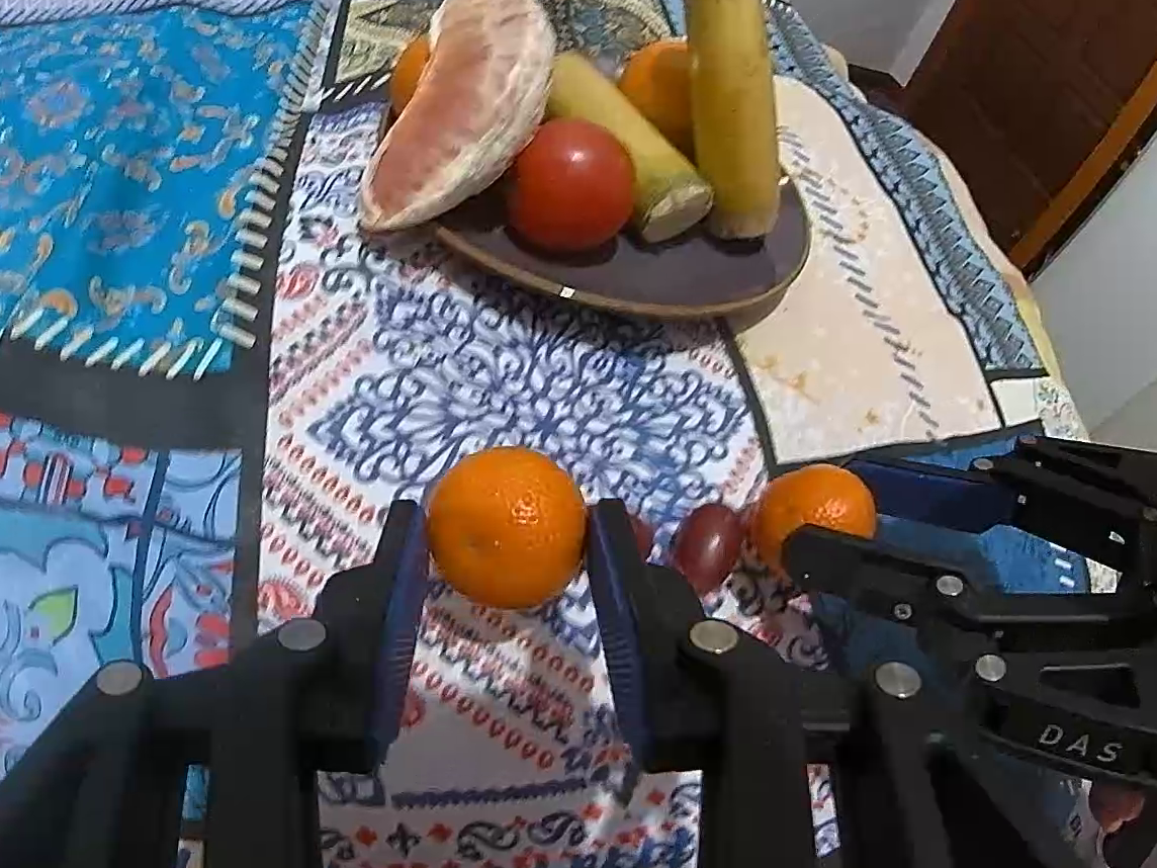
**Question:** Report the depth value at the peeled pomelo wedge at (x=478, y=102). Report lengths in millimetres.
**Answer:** 195

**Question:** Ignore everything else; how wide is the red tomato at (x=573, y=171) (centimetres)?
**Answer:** 4.4

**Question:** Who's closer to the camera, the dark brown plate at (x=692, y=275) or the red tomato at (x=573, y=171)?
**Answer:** red tomato

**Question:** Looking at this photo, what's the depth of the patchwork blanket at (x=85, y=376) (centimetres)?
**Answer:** 17.0

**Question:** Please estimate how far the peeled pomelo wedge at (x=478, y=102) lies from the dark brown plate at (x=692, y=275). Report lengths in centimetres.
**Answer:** 10.8

